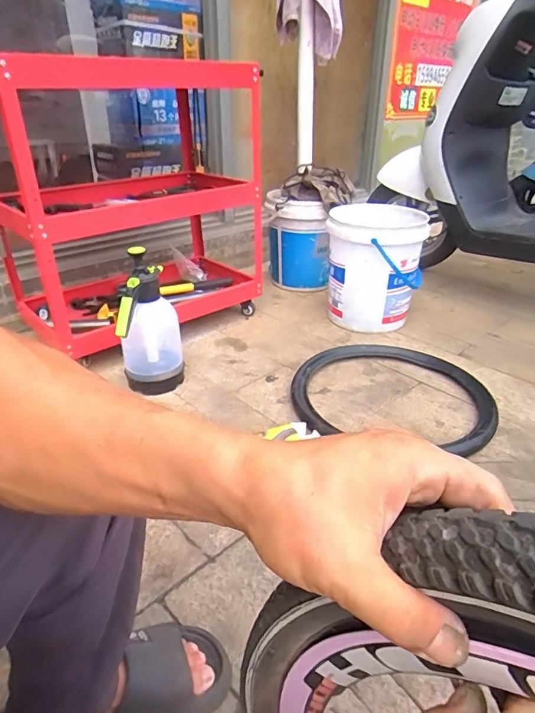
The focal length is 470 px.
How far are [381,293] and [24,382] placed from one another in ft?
3.880

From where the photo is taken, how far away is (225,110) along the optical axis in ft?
4.823

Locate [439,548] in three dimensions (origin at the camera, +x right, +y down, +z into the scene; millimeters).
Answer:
(63, 71, 172)

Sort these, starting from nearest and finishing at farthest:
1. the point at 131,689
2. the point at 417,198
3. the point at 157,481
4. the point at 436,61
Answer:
the point at 157,481 → the point at 131,689 → the point at 417,198 → the point at 436,61

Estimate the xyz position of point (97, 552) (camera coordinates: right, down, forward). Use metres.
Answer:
(-0.127, 0.146, 0.349)

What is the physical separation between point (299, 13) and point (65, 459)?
1.442 metres

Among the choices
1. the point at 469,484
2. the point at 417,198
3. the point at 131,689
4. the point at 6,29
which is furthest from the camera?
the point at 417,198

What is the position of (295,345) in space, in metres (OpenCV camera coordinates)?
(0.082, -0.032, 1.366)

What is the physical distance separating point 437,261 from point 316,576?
175.6cm

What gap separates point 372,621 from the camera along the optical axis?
0.173 m

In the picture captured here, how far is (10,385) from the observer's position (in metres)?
0.251

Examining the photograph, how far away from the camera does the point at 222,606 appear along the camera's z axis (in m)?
0.674

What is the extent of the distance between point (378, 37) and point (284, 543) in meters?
2.263

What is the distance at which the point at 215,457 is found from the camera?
21.2 cm

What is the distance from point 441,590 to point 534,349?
1359mm

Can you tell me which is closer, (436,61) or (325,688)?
(325,688)

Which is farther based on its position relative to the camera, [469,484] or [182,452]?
[182,452]

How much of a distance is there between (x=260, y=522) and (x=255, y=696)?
19.0 centimetres

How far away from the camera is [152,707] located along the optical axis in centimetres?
53.0

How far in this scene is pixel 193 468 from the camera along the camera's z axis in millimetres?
213

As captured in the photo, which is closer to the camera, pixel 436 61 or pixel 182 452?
pixel 182 452

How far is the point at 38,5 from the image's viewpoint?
1.143 metres

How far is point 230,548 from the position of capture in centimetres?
75.5
